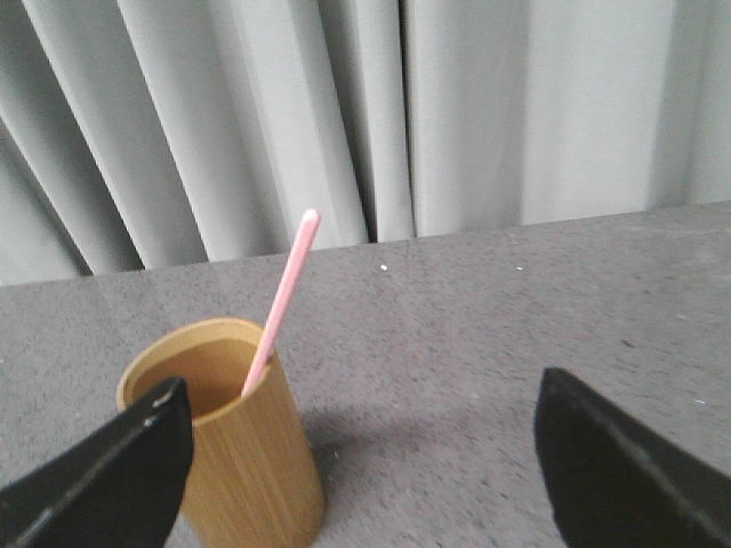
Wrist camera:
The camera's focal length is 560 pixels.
The estimated depth of the taller bamboo holder at (x=247, y=469) from the camera is 28.2 cm.
The distance from the camera to point (x=331, y=77) is 54.5 cm.
Comparing point (x=183, y=188) with point (x=131, y=50), the object at greater depth is point (x=183, y=188).
In this image, the depth of point (x=165, y=85) is roughly 53.7 cm.
From the lens, point (x=396, y=270) is about 57.0 cm away.
By my estimate, point (x=306, y=167) is 58.3 cm from the camera.
